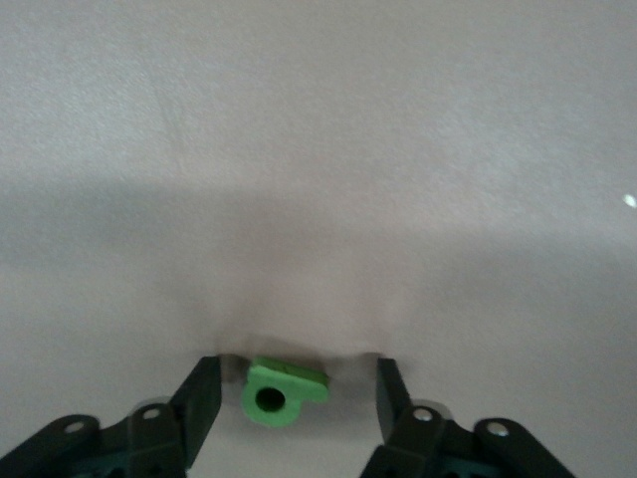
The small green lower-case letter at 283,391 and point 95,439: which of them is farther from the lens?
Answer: small green lower-case letter at 283,391
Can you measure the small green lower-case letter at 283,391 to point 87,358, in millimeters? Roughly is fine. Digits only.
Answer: 82
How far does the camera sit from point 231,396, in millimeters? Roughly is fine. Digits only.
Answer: 158
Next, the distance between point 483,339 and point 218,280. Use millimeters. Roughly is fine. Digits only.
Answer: 108
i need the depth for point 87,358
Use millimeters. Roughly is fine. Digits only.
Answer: 156
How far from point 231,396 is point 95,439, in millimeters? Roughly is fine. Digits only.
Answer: 60
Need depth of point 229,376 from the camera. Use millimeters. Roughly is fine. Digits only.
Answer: 157
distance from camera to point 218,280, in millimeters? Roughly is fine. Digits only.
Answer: 151
